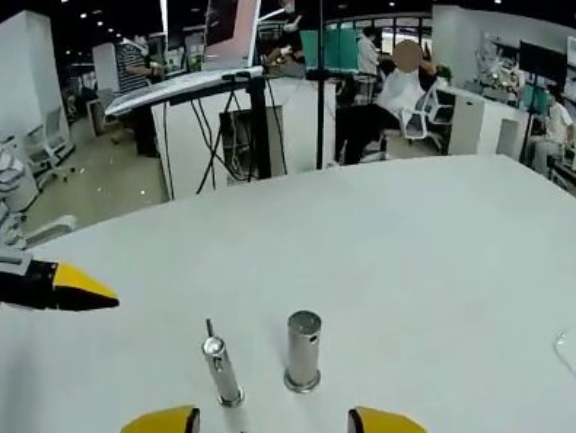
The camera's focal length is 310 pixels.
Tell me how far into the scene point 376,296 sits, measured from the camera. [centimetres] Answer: 27.5
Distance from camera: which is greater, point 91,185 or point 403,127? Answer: point 91,185
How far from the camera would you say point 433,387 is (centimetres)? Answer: 18.8
